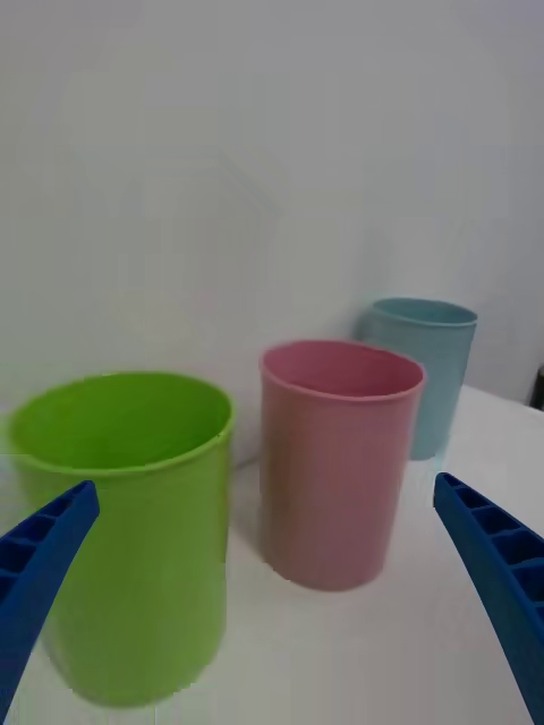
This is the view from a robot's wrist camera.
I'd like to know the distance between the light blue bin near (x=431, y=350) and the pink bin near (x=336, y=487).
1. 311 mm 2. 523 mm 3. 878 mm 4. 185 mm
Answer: 1
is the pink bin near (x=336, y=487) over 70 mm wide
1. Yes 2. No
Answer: 1
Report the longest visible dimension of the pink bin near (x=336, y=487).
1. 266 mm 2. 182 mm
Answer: 1
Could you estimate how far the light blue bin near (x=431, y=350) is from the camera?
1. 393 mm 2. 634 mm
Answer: 2
